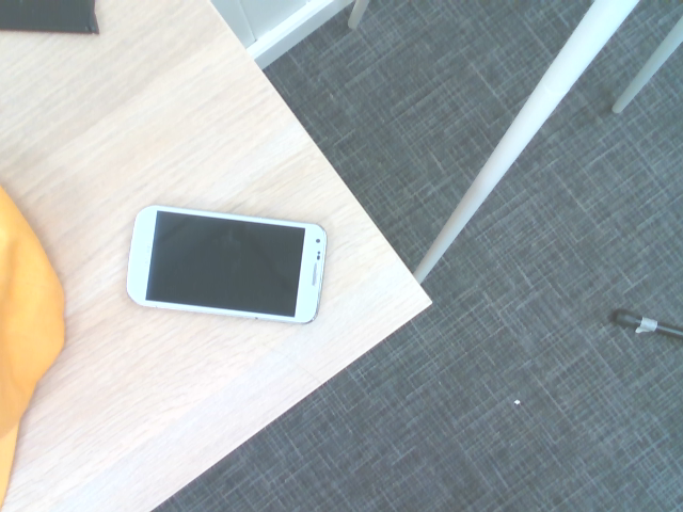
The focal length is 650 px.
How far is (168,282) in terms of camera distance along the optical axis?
431 millimetres

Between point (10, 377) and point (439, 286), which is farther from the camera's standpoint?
point (439, 286)

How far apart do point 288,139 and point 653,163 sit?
37.38 inches

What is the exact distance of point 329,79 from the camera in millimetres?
1198

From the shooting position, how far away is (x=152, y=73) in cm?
44.3

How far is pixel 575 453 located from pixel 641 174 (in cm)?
51.2

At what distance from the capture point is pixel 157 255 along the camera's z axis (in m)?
0.430

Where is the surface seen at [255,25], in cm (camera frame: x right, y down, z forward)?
(-14.5, -37.6, 108.4)

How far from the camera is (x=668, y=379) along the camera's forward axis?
115.6 cm

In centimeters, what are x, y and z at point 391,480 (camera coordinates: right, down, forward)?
(8.5, 40.4, 114.1)

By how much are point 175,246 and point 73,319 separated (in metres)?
0.084

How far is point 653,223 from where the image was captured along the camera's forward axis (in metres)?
1.172

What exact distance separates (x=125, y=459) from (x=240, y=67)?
0.901ft

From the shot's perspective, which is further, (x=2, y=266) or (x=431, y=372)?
(x=431, y=372)

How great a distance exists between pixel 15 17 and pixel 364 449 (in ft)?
2.974

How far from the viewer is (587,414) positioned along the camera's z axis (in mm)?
1151

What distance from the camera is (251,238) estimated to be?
0.433 metres

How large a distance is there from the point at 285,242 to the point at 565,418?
88.9 cm

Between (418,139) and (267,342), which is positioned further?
(418,139)

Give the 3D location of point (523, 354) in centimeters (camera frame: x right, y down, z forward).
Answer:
(32.2, 18.5, 115.8)

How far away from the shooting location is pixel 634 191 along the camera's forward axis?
1.175m
